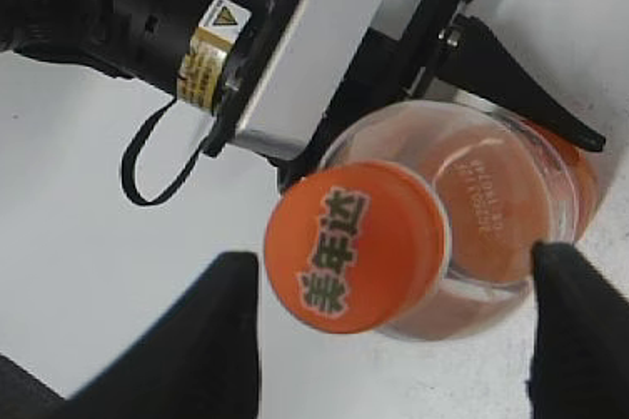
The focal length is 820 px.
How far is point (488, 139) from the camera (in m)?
0.185
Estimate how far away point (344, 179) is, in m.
0.137
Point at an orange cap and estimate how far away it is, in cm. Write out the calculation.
Position in the image: (359, 232)
Edges: (333, 168), (380, 323)
Size in pixels = √((380 − 333)² + (323 − 168)²) = 162 px
Physical size ≈ 2.7 cm
Distance from the camera = focal length × physical size / size in pixels = 820 × 2.7 / 162 = 13.7 cm
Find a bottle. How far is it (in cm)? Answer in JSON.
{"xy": [407, 239], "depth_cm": 13.6}
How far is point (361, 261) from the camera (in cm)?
13.4
